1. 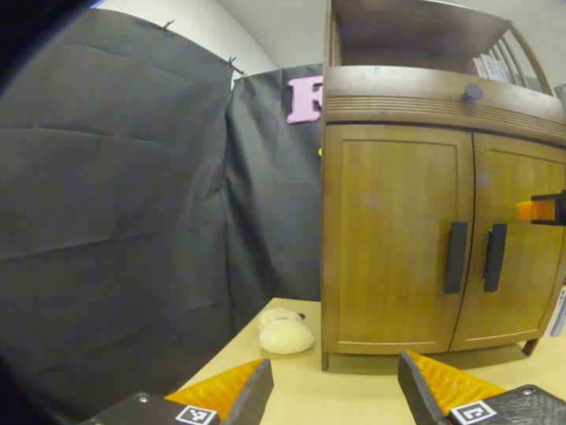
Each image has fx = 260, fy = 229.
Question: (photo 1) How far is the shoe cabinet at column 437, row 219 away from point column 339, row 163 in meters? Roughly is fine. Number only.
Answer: 0.21

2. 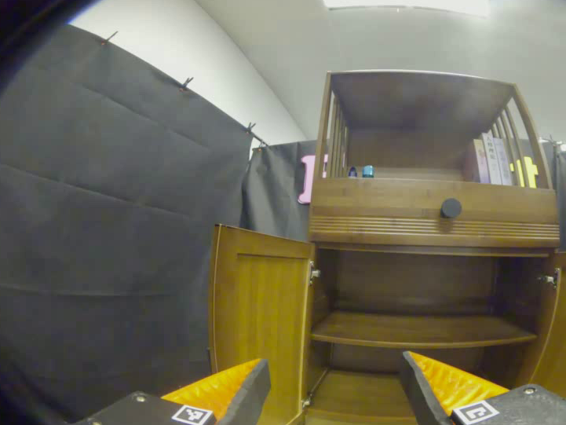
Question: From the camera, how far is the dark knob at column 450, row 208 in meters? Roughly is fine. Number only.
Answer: 0.19

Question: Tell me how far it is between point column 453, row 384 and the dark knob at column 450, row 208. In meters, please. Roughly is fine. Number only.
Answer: 0.17

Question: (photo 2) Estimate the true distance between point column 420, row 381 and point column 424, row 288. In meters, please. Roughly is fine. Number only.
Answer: 0.28

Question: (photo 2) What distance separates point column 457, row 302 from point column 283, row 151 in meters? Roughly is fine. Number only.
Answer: 0.56

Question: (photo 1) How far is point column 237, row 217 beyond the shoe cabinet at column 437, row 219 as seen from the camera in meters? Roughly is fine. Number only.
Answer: 0.84

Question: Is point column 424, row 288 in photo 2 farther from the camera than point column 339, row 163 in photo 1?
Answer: Nope.

